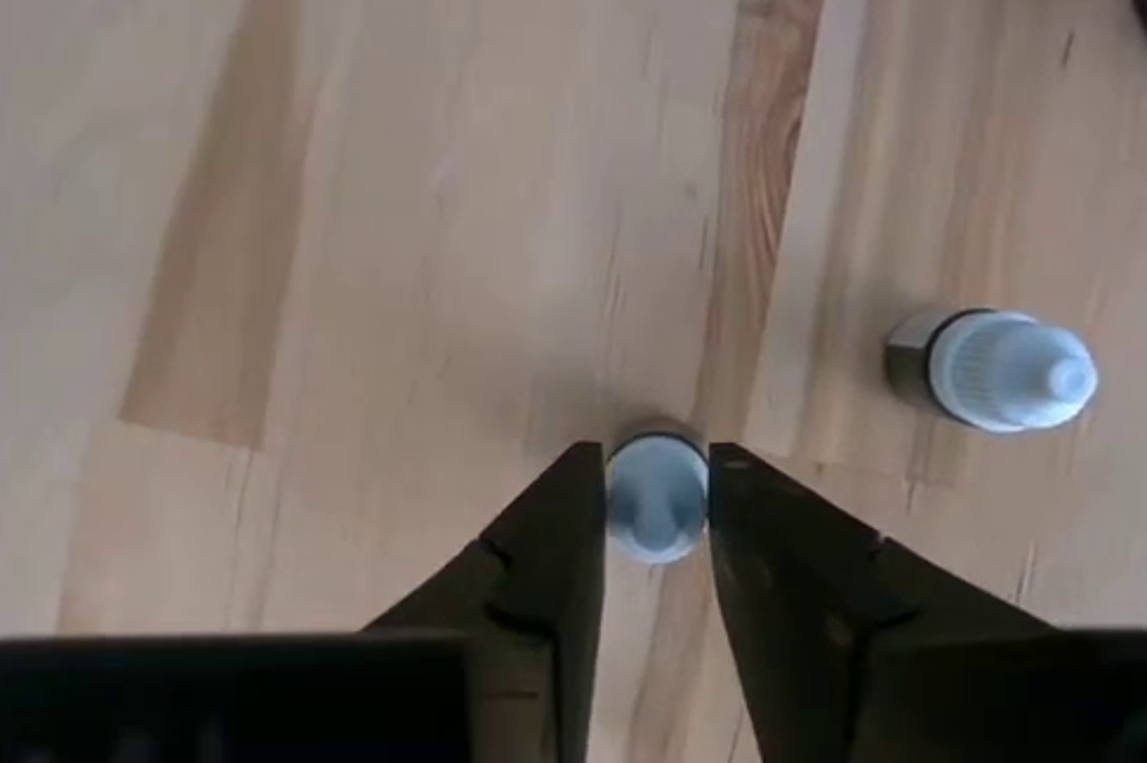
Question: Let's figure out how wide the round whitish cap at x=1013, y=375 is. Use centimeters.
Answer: 2.1

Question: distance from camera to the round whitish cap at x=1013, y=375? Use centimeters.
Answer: 10.1

